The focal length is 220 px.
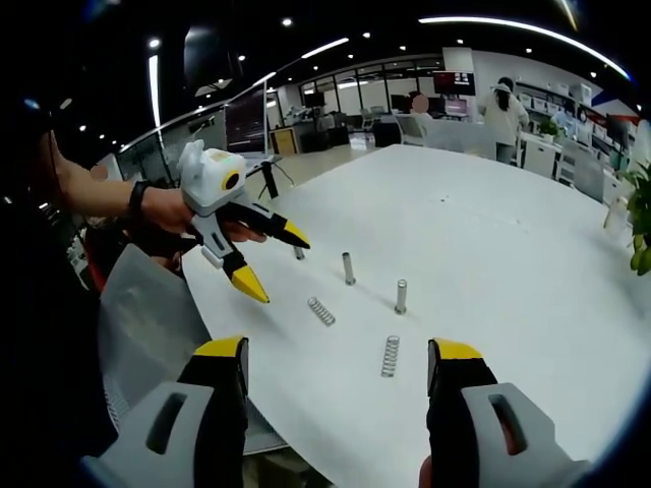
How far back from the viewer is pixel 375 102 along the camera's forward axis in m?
4.766

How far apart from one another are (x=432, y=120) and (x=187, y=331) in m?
1.496

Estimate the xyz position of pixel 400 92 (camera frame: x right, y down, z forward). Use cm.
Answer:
(175.9, -415.4, 441.5)

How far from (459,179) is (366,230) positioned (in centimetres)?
43.0

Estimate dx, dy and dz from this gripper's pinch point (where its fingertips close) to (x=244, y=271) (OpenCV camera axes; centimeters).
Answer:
(-10.2, -3.6, 9.6)

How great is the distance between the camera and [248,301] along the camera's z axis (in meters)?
0.346

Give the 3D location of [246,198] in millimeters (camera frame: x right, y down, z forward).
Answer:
(-119, -68, 273)

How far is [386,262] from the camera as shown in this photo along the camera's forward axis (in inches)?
14.47

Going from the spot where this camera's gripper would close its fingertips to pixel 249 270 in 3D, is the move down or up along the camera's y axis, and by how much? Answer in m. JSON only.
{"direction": "up", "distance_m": 0.037}

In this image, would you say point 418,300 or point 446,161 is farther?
point 446,161

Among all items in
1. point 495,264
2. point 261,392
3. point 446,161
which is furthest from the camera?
point 446,161

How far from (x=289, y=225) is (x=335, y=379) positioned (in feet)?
0.694

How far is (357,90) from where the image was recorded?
4716 millimetres

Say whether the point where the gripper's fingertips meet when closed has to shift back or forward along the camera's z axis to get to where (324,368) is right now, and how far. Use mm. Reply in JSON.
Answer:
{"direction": "forward", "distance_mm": 110}

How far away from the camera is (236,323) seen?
0.310 meters

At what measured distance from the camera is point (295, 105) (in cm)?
504.9

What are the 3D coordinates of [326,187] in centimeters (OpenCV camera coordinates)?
(-2.6, -20.3, 69.8)

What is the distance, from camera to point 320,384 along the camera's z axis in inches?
8.60

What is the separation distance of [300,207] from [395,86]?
19.431 ft

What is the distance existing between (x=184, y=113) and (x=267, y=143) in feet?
20.238

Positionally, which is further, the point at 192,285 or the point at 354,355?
the point at 192,285

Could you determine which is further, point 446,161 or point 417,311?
point 446,161

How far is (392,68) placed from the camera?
4078 mm

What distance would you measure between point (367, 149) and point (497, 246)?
173.24 inches

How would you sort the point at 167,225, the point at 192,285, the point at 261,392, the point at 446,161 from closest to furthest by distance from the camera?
the point at 261,392
the point at 167,225
the point at 192,285
the point at 446,161

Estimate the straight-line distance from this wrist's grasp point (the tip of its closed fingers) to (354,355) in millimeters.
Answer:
140

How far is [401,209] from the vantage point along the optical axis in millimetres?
503
